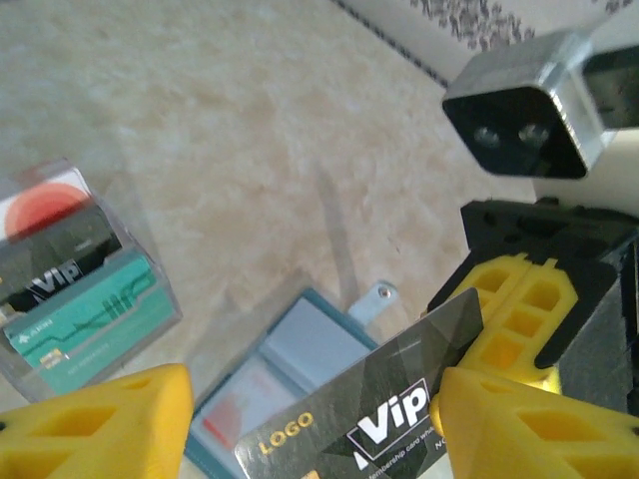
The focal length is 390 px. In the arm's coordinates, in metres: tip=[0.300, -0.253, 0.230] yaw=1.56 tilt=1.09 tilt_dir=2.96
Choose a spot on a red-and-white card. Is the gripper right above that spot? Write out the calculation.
Red-and-white card: pixel (45, 204)
Spot straight below the gripper: (303, 395)
Gap right in the image ≈ -0.134 m
Gap up in the image ≈ 0.134 m
Image right, in the arm's axes = (cos(yaw), sin(yaw)) = (cos(1.56), sin(1.56)) = (0.011, 1.000)
Image up, in the arm's axes = (-sin(yaw), cos(yaw)) = (-1.000, 0.011)
Move = gap right × image right + gap up × image up = -0.134 × (0.011, 1.000) + 0.134 × (-1.000, 0.011) = (-0.135, -0.133) m
Target = tip + move = (0.300, -0.253) + (-0.135, -0.133) = (0.165, -0.386) m
Length of the move = √((-0.135)² + (-0.133)²) = 0.190 m
Lined up (within 0.02 m)? 0.190 ≥ 0.02, so no
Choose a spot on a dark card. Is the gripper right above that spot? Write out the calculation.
Dark card: pixel (369, 424)
Spot straight below the gripper: (303, 395)
Gap right in the image ≈ 0.022 m
Gap up in the image ≈ -0.004 m
Image right, in the arm's axes = (cos(yaw), sin(yaw)) = (cos(1.56), sin(1.56)) = (0.011, 1.000)
Image up, in the arm's axes = (-sin(yaw), cos(yaw)) = (-1.000, 0.011)
Move = gap right × image right + gap up × image up = 0.022 × (0.011, 1.000) + (-0.004) × (-1.000, 0.011) = (0.004, 0.022) m
Target = tip + move = (0.300, -0.253) + (0.004, 0.022) = (0.304, -0.231) m
Length of the move = √(0.004² + 0.022²) = 0.022 m
Lined up (within 0.02 m)? 0.022 ≥ 0.02, so no
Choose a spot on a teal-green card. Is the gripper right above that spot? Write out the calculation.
Teal-green card: pixel (90, 324)
Spot straight below the gripper: (303, 395)
Gap right in the image ≈ -0.093 m
Gap up in the image ≈ 0.073 m
Image right, in the arm's axes = (cos(yaw), sin(yaw)) = (cos(1.56), sin(1.56)) = (0.011, 1.000)
Image up, in the arm's axes = (-sin(yaw), cos(yaw)) = (-1.000, 0.011)
Move = gap right × image right + gap up × image up = -0.093 × (0.011, 1.000) + 0.073 × (-1.000, 0.011) = (-0.074, -0.092) m
Target = tip + move = (0.300, -0.253) + (-0.074, -0.092) = (0.226, -0.345) m
Length of the move = √((-0.074)² + (-0.092)²) = 0.118 m
Lined up (within 0.02 m)? 0.118 ≥ 0.02, so no
